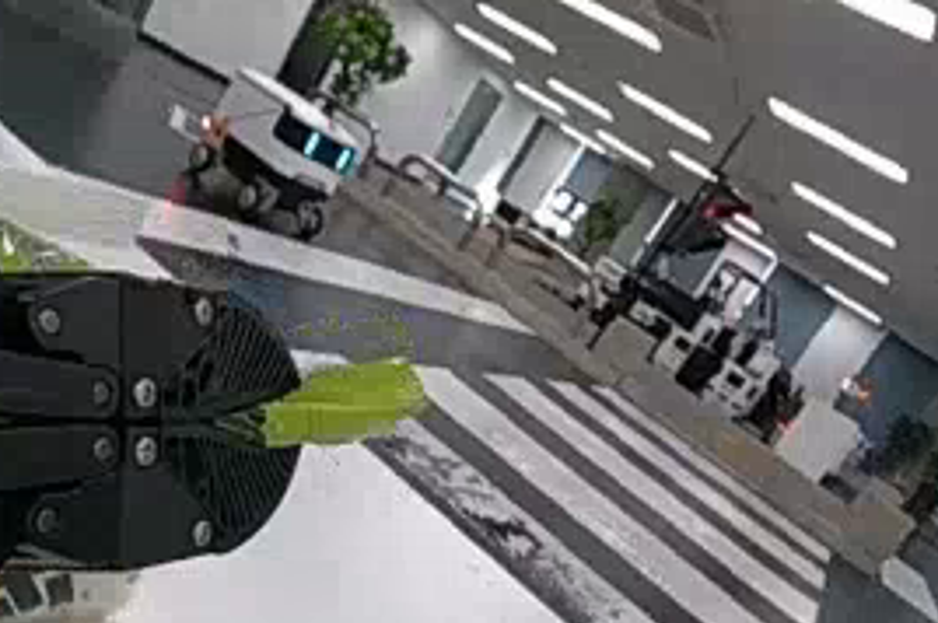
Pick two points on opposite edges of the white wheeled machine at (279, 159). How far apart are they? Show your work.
Real size ≈ 89.7 cm
Endpoints: (207, 116), (333, 191)
Size in pixels = sqrt((333 - 207)^2 + (191 - 116)^2) = 147 px
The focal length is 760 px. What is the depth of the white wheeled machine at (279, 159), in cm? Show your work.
Distance = focal length * real size / size in pixels = 760 * 89.7 / 147 = 463.8 cm
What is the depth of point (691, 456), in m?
6.02
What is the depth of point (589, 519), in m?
3.25
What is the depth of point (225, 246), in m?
3.69
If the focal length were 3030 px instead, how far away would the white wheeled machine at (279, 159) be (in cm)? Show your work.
Distance = focal length * real size / size in pixels = 3030 * 89.7 / 147 = 1848.9 cm
